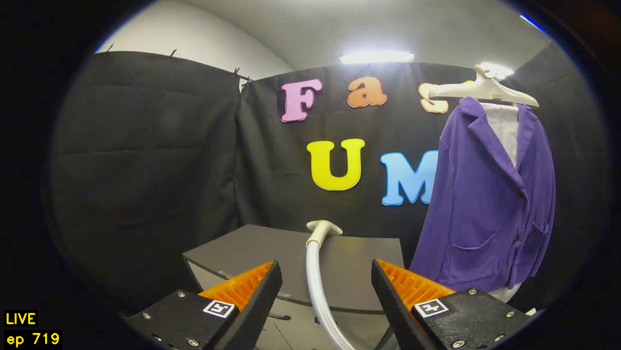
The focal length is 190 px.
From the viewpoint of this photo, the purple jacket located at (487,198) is 0.286 m away.
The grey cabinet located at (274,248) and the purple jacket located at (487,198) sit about 0.553 m from each other.
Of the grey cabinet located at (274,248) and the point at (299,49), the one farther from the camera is the point at (299,49).
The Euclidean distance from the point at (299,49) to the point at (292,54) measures 0.159 m.
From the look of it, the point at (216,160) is 0.953 m from the camera.
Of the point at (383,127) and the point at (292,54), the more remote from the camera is the point at (292,54).
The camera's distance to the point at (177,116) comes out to 0.719 m.
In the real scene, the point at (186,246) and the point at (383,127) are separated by 1.254 m, point to point.
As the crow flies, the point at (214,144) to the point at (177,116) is 0.284 m.
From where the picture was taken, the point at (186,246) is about 0.738 m away.
